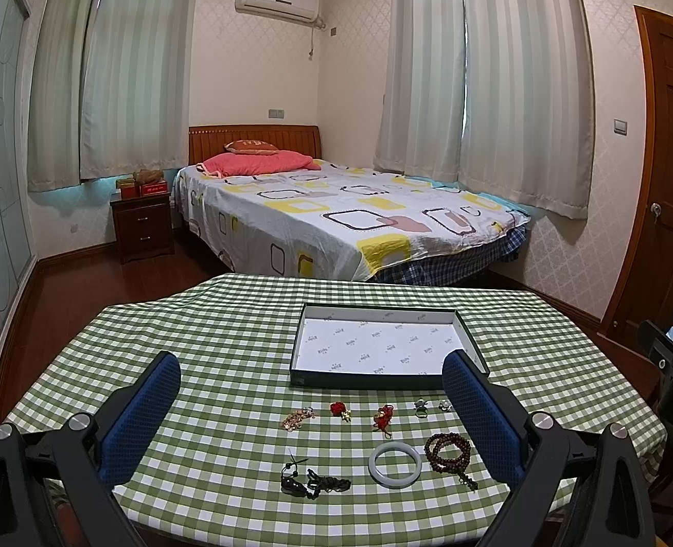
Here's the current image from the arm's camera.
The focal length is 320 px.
Please tell me the depth of the bed at x=338, y=211 as seen from the camera. Measure in cm. Answer: 121
what depth is the empty shallow box at x=467, y=335 at
Measure in cm. Answer: 58
So which is further, the spot at pixel x=194, y=45 or the table at x=220, y=335? Answer: spot at pixel x=194, y=45
How far is the bed at x=338, y=211 to the table at x=220, y=335, in cm? Answer: 77
How far from the camera would you say the spot at pixel x=243, y=12 is, in cm? Answer: 207
For this image, determine the depth of the spot at pixel x=320, y=73. Measure in cm. Answer: 283
what depth is the spot at pixel x=435, y=391 at
Measure in cm. Answer: 48
So how far away from us is the spot at pixel x=190, y=264 in this picture, in cm? Answer: 204
